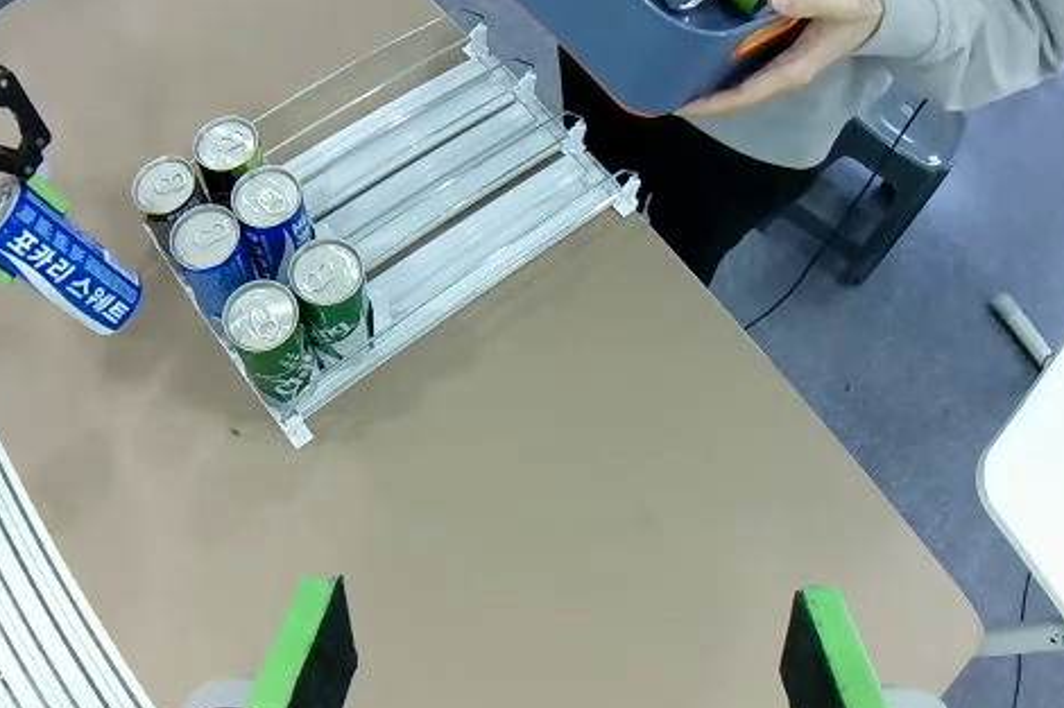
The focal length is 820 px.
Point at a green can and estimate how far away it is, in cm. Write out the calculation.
Pixel: (324, 274)
Opposite edges: (303, 311), (366, 286)
Size in pixels = √((366 − 303)² + (311 − 286)²) = 68 px
Physical size ≈ 4.7 cm
Depth = focal length × physical size / size in pixels = 820 × 4.7 / 68 = 56.7 cm
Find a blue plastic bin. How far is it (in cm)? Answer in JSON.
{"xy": [607, 16], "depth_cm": 49.4}
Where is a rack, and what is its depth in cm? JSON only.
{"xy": [431, 163], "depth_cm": 73.0}
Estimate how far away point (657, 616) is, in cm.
63.2
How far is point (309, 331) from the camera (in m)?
0.577
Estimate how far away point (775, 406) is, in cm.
70.8
